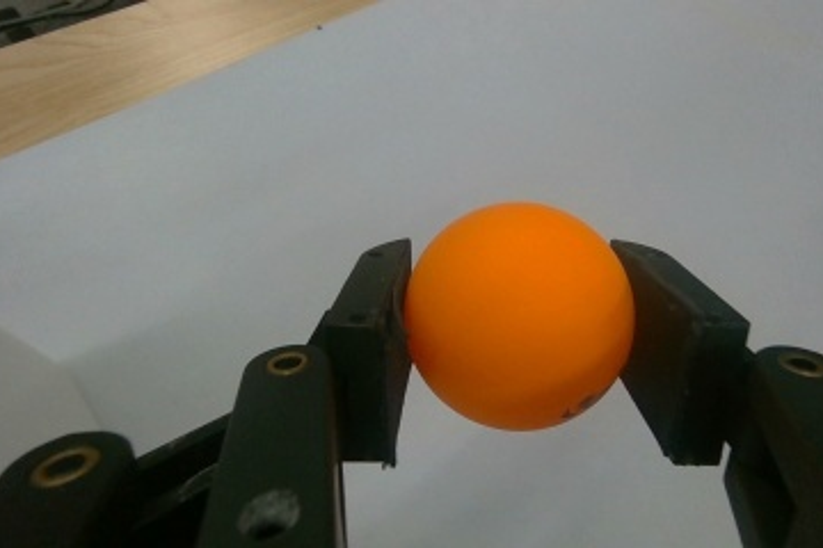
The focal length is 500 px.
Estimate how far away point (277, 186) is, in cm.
25.1
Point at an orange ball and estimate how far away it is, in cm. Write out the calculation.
Pixel: (517, 295)
Edges: (405, 316), (632, 316)
Span in the image = 632 - 405 = 227 px
Real span ≈ 4.0 cm
Distance = focal length * real span / span in the image = 500 * 4.0 / 227 = 8.8 cm
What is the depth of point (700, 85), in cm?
32.3
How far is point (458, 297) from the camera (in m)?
0.084
